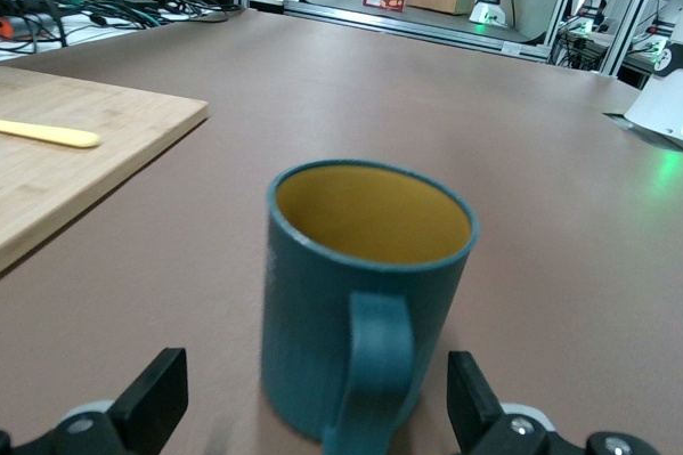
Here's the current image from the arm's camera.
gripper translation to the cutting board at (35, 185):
19 cm left, then 6 cm up, then 12 cm forward
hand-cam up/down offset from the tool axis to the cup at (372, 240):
3 cm up
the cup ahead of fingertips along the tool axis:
5 cm
